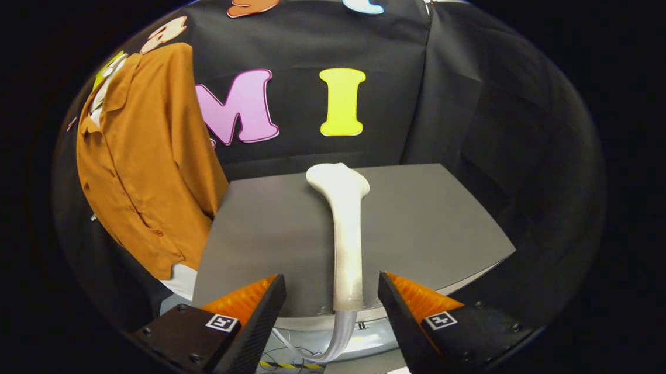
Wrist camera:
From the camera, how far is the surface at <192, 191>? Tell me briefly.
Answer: Looks like 25.9 centimeters.
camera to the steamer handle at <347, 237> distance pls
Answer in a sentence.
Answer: I'd say 22.8 centimeters.
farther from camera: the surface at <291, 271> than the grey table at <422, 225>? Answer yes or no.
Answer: no
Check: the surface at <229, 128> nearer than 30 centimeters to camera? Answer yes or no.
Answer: no
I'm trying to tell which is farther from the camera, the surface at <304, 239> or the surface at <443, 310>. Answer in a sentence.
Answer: The surface at <304, 239> is further.
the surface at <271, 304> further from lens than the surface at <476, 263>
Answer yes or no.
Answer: no
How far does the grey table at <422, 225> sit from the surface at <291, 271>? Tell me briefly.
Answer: About 21.3 centimeters, straight-line.
